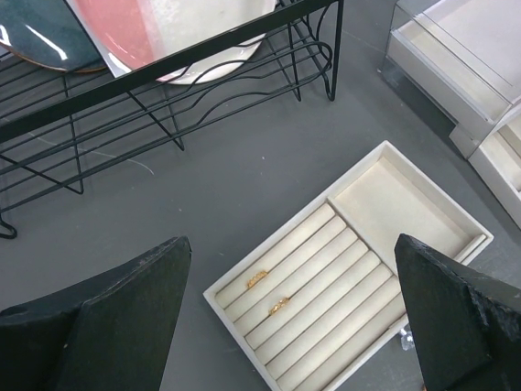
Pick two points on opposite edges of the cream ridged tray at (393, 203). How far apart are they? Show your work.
Physical size: about 23.0 cm
Edges: (250, 359), (438, 186)
Size in pixels = sqrt((438 - 250)^2 + (359 - 186)^2) = 255 px
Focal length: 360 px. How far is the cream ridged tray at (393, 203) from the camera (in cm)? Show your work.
Distance from the camera = focal length * physical size / size in pixels = 360 * 23.0 / 255 = 32.5 cm
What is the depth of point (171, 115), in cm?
41.5
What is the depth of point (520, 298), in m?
0.08
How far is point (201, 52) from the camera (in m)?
0.26
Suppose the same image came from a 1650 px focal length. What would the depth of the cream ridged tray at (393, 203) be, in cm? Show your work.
Distance from the camera = focal length * physical size / size in pixels = 1650 * 23.0 / 255 = 148.8 cm
